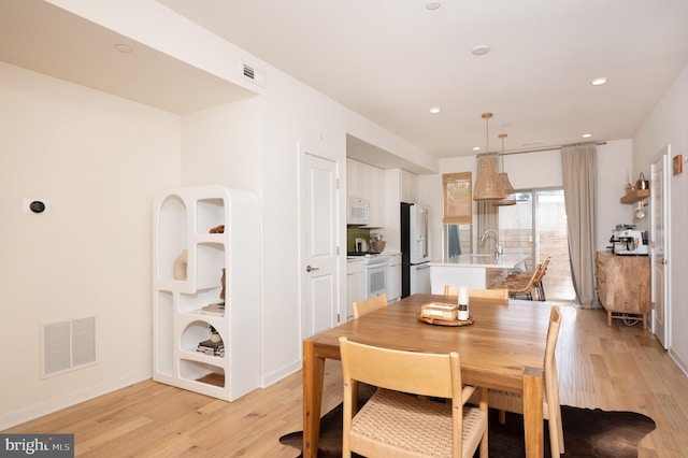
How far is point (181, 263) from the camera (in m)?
3.29
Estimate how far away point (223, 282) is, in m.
3.25
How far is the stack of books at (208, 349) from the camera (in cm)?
315.0
